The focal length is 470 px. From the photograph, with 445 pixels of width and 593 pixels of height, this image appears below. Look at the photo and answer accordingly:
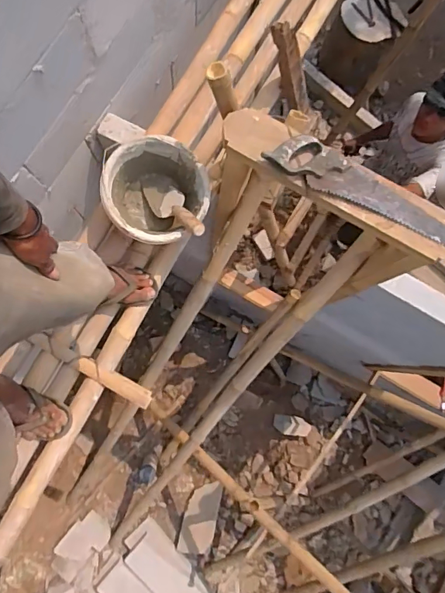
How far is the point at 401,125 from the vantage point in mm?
2197

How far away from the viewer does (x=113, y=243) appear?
1284 millimetres

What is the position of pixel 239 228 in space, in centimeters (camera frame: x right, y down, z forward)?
(4.7, -20.5, 139.3)

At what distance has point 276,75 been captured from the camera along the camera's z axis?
137.6cm

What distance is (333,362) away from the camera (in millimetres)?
2874

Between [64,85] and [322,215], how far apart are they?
1768 millimetres

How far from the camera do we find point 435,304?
139.9 cm

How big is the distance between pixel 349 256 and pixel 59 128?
872 mm

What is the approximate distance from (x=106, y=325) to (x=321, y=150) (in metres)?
0.710

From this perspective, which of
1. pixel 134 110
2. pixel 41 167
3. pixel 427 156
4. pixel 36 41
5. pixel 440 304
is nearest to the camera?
pixel 36 41

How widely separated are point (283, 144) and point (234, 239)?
0.485m

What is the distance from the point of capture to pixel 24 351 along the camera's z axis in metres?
1.298

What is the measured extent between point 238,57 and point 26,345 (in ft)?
3.457

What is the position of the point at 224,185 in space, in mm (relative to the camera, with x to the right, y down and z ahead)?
(4, -318, 1312)

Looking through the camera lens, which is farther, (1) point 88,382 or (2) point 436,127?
(2) point 436,127

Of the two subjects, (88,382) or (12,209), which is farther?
(88,382)

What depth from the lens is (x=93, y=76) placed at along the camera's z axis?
1180mm

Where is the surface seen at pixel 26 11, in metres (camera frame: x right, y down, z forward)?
(-0.364, -0.529, 0.804)

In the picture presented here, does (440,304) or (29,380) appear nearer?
(29,380)

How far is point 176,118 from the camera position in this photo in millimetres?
1366

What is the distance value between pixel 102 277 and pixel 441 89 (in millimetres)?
1585

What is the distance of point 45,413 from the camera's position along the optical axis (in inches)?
47.51

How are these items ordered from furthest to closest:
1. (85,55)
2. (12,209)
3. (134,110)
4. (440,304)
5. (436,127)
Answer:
(436,127), (134,110), (440,304), (85,55), (12,209)
